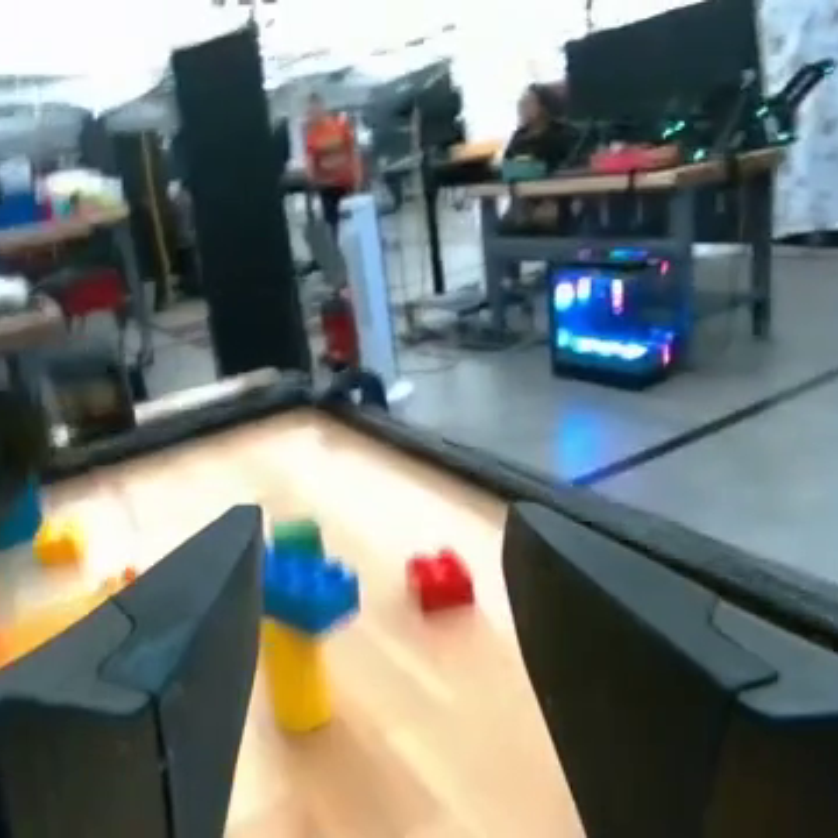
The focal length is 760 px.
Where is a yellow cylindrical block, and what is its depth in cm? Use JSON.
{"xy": [294, 666], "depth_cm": 35.1}
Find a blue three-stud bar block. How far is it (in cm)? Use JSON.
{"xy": [308, 583], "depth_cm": 32.9}
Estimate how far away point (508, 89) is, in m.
3.842
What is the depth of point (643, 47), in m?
3.177
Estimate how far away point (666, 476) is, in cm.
235.9
